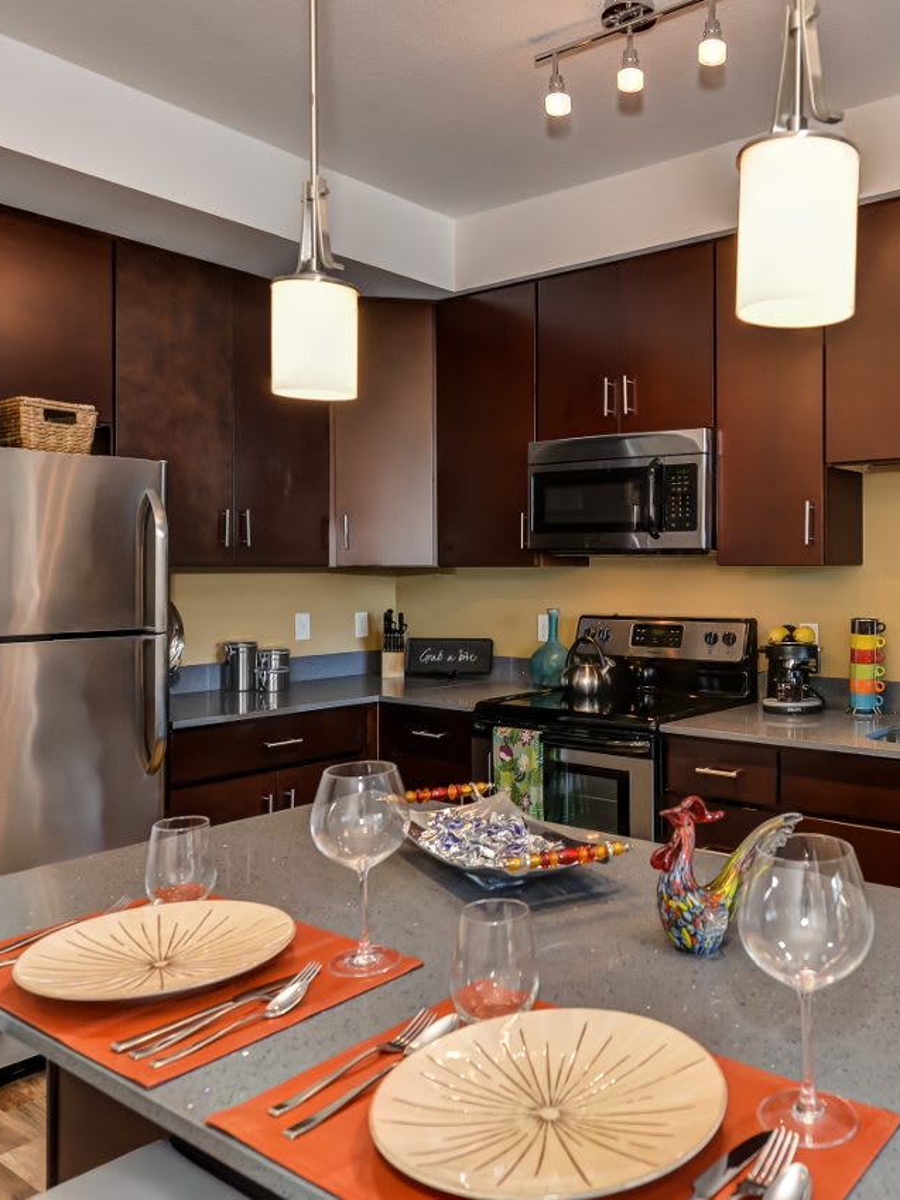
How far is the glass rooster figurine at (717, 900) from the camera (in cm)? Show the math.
Endpoints: (697, 797), (697, 956)
Actual size ≈ 18.6 cm
Size in pixels = 956 - 797 = 159 px
Focal length ≈ 1040 px
Distance from the camera = focal length · actual size / size in pixels = 1040 · 18.6 / 159 = 121.7 cm
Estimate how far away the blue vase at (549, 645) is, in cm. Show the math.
Endpoints: (555, 608), (540, 687)
Actual size ≈ 30.4 cm
Size in pixels = √((555 - 540)² + (687 - 608)²) = 80 px
Distance from the camera = focal length · actual size / size in pixels = 1040 · 30.4 / 80 = 395.2 cm
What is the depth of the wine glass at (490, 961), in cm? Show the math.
Endpoints: (493, 899), (493, 1018)
Actual size ≈ 10.6 cm
Size in pixels = 1018 - 899 = 119 px
Distance from the camera = focal length · actual size / size in pixels = 1040 · 10.6 / 119 = 92.6 cm
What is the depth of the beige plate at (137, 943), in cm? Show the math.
Endpoints: (11, 970), (295, 934)
Actual size ≈ 32.4 cm
Size in pixels = √((295 - 11)² + (970 - 934)²) = 286 px
Distance from the camera = focal length · actual size / size in pixels = 1040 · 32.4 / 286 = 117.8 cm
